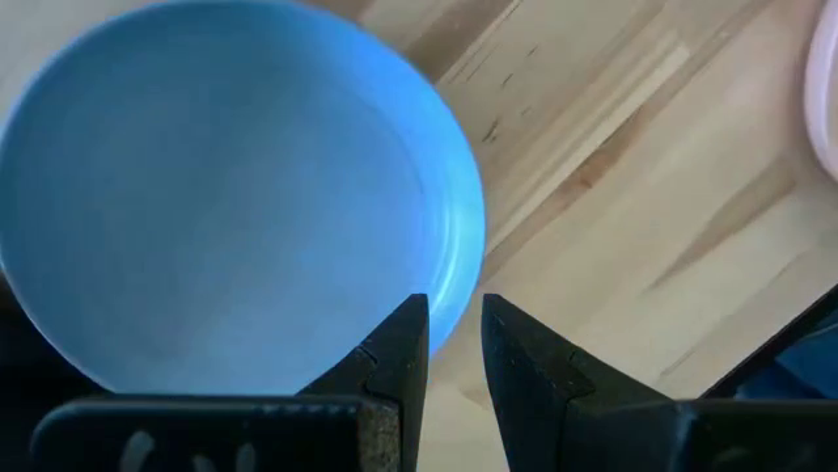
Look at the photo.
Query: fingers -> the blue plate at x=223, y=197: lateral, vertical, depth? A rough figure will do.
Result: You'd move 10 centimetres to the left, 1 centimetre up and 10 centimetres forward.
